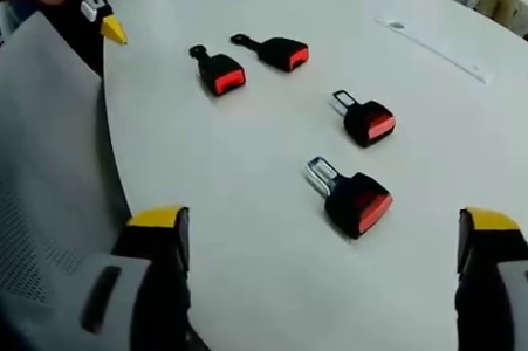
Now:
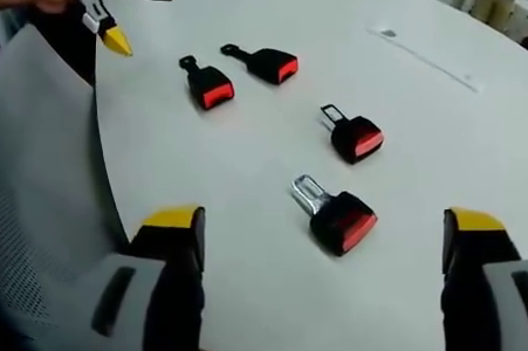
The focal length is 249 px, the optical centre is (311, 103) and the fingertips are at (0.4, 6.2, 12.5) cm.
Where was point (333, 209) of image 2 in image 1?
[348, 190]
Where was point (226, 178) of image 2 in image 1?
[237, 162]
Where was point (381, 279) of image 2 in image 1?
[396, 262]
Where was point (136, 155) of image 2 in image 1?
[145, 140]
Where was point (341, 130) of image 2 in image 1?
[353, 114]
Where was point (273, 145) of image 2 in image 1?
[285, 129]
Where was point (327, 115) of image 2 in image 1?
[339, 100]
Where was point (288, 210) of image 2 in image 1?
[302, 192]
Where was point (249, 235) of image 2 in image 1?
[262, 219]
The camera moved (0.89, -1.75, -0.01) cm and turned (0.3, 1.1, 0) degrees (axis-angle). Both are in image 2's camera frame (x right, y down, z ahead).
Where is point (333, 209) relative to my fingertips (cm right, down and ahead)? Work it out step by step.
In image 1: (348, 190)
Lens distortion: too large to triangulate
Depth ≈ 20.6 cm
Right of the camera ≈ 2.0 cm
Down from the camera ≈ 9.5 cm
From the fingertips = (right, down, depth) − fingertips = (2.0, 9.5, 20.6) − (0.4, 6.2, 12.5) = (1.6, 3.3, 8.1) cm
Between the fingers? no
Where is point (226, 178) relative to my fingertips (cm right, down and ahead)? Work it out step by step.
In image 1: (237, 162)
Lens distortion: too large to triangulate
Depth ≈ 24.5 cm
Right of the camera ≈ -9.1 cm
Down from the camera ≈ 8.0 cm
From the fingertips = (right, down, depth) − fingertips = (-9.1, 8.0, 24.5) − (0.4, 6.2, 12.5) = (-9.5, 1.8, 12.0) cm
Between the fingers? no
